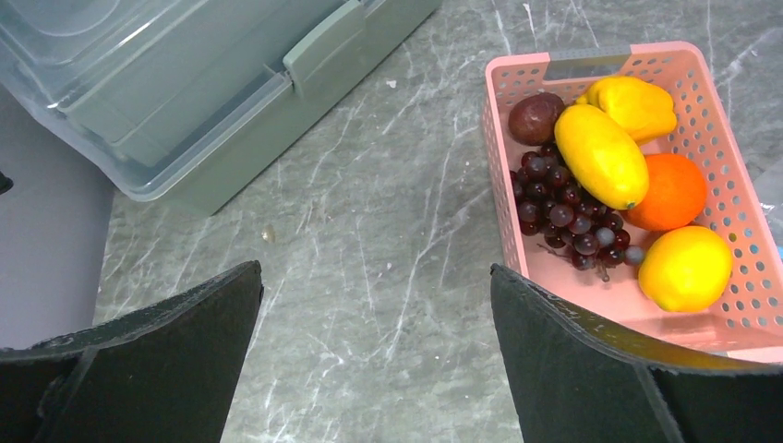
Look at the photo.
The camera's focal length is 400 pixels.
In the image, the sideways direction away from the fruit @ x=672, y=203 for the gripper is left.
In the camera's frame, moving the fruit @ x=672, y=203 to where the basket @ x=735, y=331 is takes 56 mm right, 116 mm down and 2 mm back.
